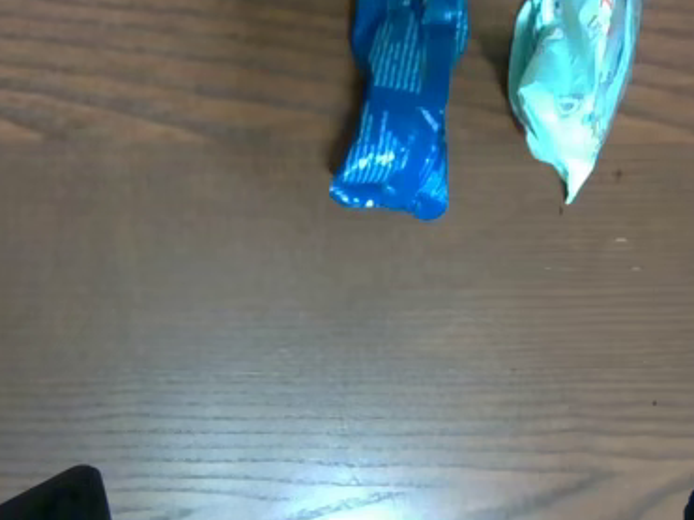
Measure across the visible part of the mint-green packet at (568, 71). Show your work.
True size: about 5.8 cm
Edges: (511, 60), (626, 83)
Size in pixels = sqrt((626 - 511)^2 + (83 - 60)^2) = 117 px
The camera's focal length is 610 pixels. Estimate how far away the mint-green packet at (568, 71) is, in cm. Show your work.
Depth = focal length * true size / size in pixels = 610 * 5.8 / 117 = 30.2 cm
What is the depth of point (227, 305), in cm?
30.0
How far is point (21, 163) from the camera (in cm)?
28.4
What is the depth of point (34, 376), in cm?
28.9
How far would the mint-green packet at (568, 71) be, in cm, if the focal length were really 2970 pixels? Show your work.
Depth = focal length * true size / size in pixels = 2970 * 5.8 / 117 = 147.2 cm
